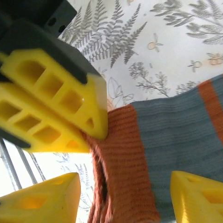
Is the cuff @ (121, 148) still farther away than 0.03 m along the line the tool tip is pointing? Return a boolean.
False
